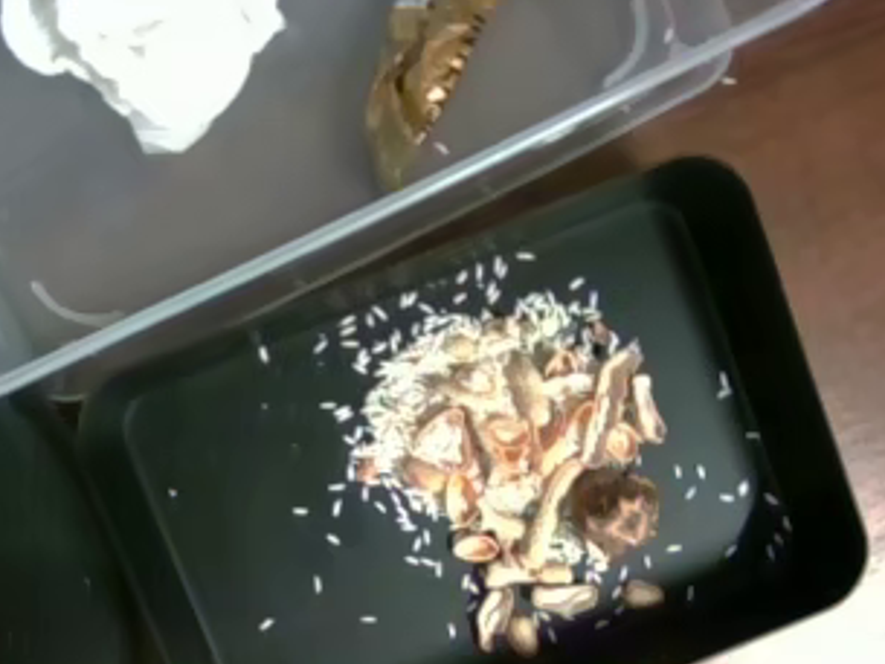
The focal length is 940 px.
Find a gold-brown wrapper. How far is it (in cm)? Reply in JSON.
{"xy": [410, 97], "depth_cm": 35.9}
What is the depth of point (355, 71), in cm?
38.3
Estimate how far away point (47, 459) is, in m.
0.385
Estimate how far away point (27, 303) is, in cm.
37.6
